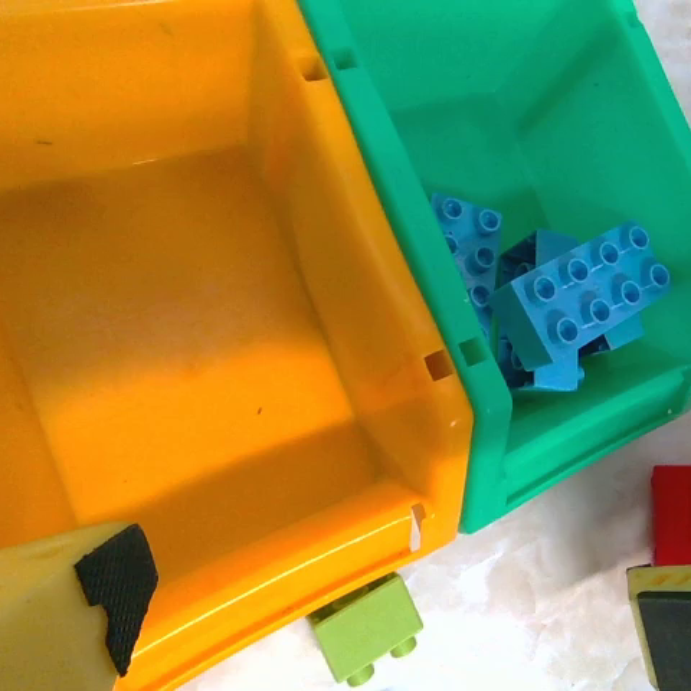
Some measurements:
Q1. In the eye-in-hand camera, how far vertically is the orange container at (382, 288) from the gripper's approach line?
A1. 0.020 m up relative to the gripper axis.

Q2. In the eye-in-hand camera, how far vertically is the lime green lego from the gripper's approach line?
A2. 0.084 m down relative to the gripper axis.

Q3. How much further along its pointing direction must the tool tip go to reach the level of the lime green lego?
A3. 0.052 m.

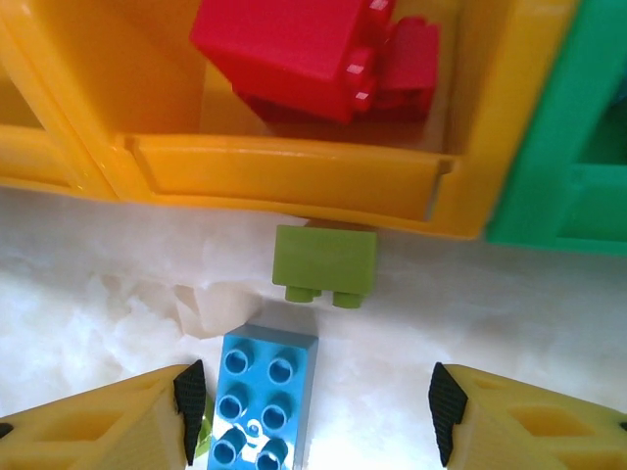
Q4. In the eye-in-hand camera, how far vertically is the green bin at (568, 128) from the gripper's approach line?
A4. 0.058 m up relative to the gripper axis.

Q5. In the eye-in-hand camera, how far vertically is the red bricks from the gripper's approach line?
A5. 0.075 m up relative to the gripper axis.

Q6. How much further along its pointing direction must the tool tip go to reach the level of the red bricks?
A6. 0.030 m.

